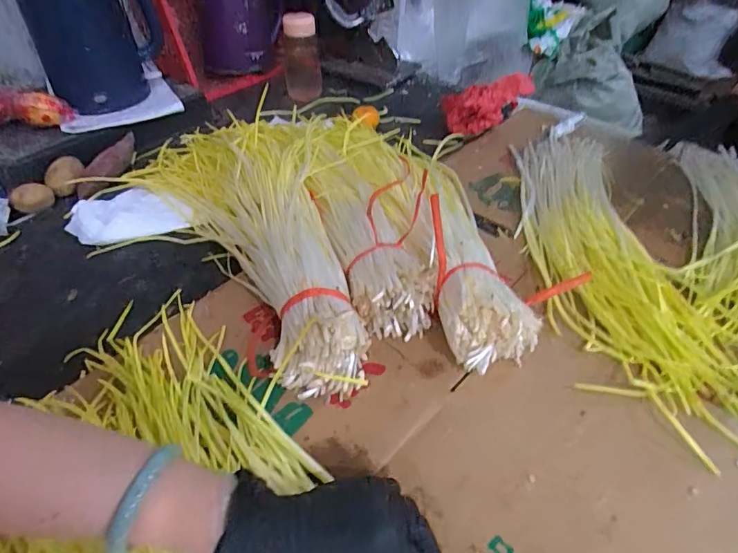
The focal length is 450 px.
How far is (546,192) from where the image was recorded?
0.681 meters

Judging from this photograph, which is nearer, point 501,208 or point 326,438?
point 326,438

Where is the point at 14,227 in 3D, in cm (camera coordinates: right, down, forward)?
(-51.5, -7.1, 66.1)

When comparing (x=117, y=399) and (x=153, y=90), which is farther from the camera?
(x=153, y=90)

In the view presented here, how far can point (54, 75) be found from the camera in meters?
1.050

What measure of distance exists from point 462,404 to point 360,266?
0.175 metres

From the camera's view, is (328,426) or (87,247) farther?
(87,247)

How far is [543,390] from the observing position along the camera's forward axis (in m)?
0.455

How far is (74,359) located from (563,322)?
21.01 inches

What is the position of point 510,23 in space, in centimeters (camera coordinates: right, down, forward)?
(38.4, -68.4, 122.8)

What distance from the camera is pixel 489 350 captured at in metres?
0.455

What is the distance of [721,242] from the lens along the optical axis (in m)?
0.603

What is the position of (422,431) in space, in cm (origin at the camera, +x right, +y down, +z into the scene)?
(5.1, 14.9, 43.4)

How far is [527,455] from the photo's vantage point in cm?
41.3

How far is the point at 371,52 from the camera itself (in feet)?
3.348

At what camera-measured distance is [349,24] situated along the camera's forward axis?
954mm

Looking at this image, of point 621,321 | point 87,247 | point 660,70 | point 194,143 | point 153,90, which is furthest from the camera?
point 660,70

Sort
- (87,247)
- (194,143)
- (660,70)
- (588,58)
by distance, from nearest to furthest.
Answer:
(87,247) → (194,143) → (588,58) → (660,70)

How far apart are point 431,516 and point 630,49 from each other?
2486 millimetres

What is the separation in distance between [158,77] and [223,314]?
63.0 cm

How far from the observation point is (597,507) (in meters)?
0.379

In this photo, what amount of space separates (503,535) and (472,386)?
5.33 inches

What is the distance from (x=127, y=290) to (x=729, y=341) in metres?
0.711
